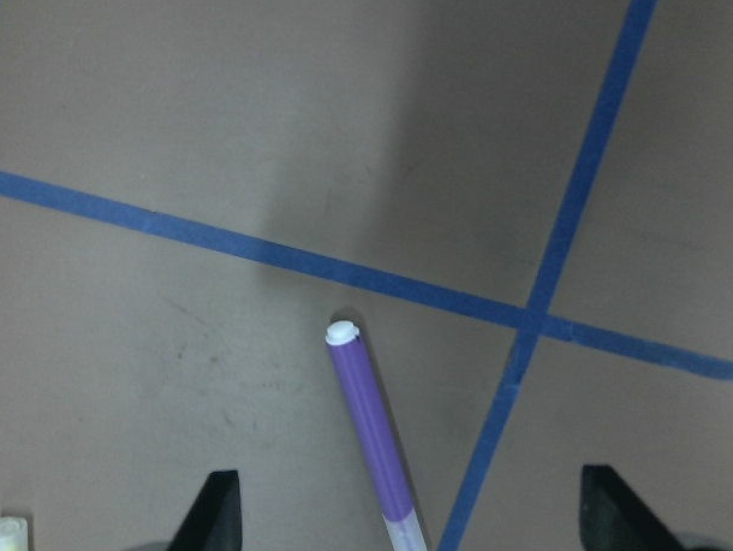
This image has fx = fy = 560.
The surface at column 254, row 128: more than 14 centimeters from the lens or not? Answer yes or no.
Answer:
yes
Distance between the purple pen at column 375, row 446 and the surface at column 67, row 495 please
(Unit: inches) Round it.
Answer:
It's about 6 inches.
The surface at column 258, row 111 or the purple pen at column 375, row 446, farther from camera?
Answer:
The purple pen at column 375, row 446 sits farther back.
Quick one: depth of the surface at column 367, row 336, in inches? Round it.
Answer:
10 inches.
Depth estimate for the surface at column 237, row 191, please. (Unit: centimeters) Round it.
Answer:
The surface at column 237, row 191 sits about 23 centimeters away.
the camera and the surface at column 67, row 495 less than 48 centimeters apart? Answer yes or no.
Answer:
yes
